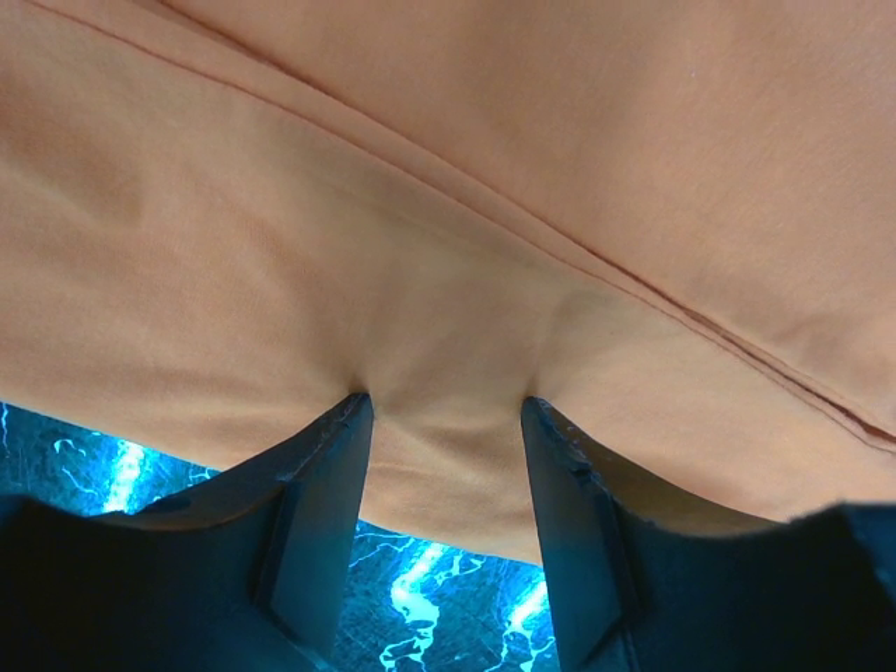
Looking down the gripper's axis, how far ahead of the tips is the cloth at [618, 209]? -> 2.4 centimetres.
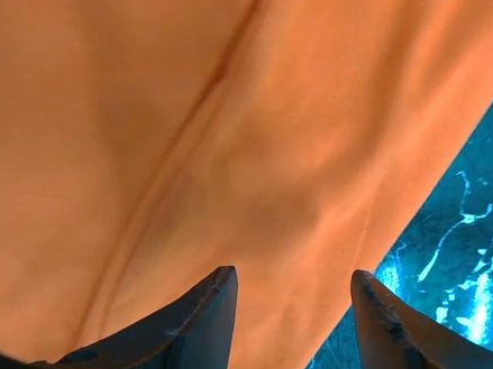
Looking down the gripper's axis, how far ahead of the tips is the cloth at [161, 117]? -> 3.5 centimetres.
